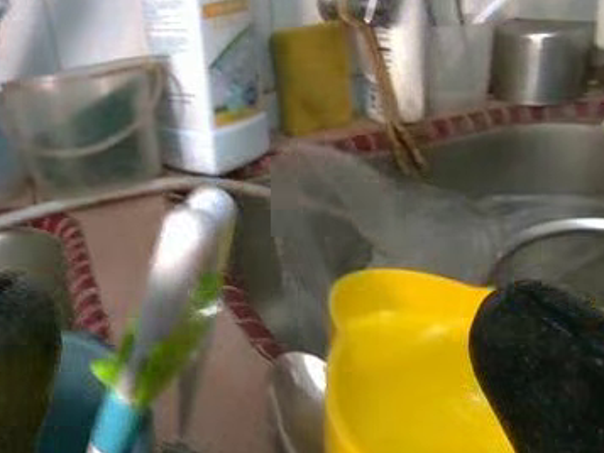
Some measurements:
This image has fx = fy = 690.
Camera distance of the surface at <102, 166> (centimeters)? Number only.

47.8

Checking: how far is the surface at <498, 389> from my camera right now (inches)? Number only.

3.8

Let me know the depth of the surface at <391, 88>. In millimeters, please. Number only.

615

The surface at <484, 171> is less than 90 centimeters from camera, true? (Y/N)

Y

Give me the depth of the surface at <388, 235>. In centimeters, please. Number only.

57.3

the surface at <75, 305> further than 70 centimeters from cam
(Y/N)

N

